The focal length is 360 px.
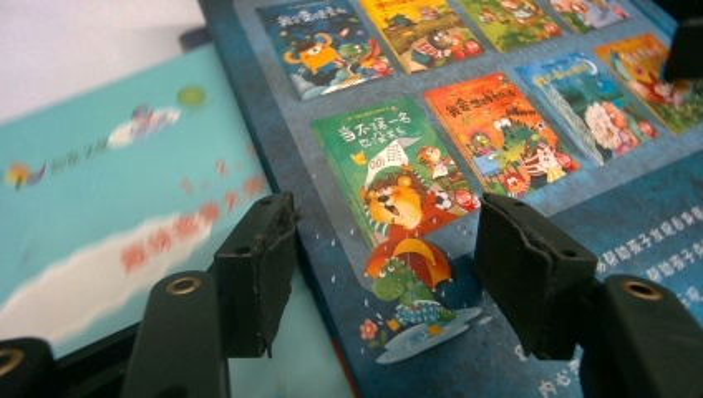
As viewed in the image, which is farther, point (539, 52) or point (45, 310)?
point (539, 52)

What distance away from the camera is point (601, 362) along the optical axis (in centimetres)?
6.1

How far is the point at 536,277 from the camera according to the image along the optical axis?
0.069m

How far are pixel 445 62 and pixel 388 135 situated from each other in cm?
5.3

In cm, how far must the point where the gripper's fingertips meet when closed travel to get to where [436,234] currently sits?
2.0

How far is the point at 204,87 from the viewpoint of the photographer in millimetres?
145

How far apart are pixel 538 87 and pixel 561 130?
0.96 inches

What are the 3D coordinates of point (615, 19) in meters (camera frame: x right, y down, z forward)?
(0.131, -0.089, 0.177)

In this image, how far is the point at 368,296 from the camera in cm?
9.1

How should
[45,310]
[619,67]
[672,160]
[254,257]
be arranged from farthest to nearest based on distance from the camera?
[619,67], [672,160], [45,310], [254,257]

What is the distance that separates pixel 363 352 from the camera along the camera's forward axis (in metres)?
0.086

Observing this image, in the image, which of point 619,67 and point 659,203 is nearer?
point 659,203

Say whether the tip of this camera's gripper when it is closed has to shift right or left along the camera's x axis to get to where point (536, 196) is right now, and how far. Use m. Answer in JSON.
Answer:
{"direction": "right", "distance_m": 0.048}

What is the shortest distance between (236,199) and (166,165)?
3.7 cm

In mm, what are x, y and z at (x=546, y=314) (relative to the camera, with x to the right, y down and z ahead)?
(36, 21, 67)

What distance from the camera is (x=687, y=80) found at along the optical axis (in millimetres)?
156

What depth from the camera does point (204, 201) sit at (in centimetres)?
12.3

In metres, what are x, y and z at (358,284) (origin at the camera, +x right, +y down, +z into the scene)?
(0.002, 0.021, 0.091)

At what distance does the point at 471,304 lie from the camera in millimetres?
91

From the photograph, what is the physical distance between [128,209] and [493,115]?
13.3 centimetres

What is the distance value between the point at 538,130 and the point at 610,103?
0.043 metres

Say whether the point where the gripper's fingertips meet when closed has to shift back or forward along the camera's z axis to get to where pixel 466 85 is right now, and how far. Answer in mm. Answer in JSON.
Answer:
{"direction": "forward", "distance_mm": 26}

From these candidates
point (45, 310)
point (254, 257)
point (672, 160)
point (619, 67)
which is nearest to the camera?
point (254, 257)

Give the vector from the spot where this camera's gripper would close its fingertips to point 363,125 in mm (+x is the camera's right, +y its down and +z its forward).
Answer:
(-6, -32, 4)

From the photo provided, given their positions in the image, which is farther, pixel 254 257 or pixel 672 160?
pixel 672 160

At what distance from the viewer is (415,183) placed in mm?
106

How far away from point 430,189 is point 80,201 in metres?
0.115
